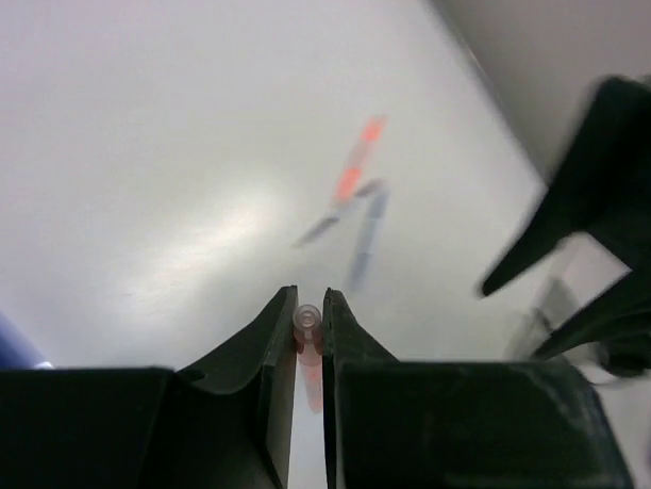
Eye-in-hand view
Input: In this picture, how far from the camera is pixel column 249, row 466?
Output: 6.3 centimeters.
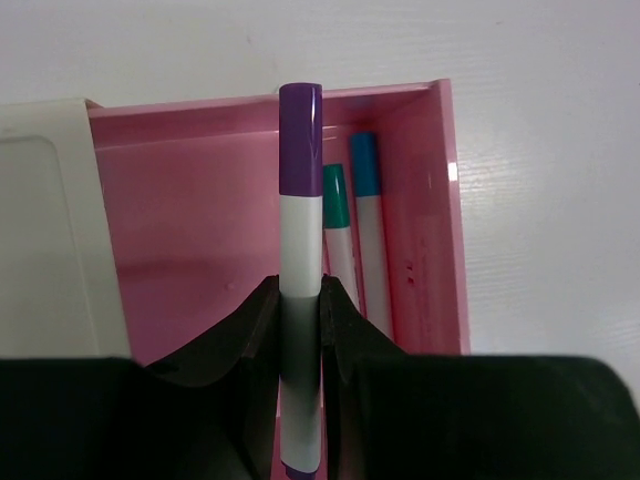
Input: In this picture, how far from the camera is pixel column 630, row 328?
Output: 34.4 centimeters.
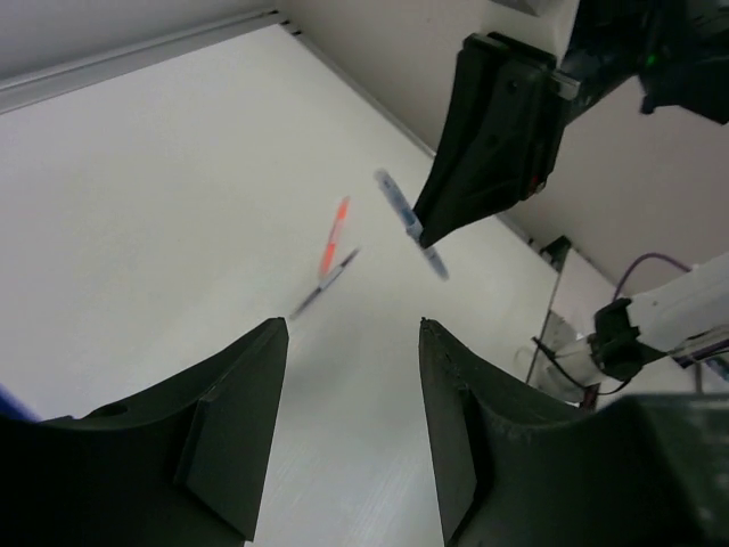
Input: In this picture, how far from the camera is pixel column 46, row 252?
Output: 43.0 centimeters.
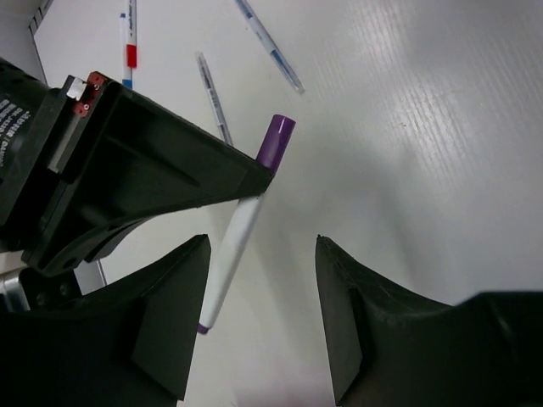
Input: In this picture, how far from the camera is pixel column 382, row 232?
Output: 31.1 centimeters.
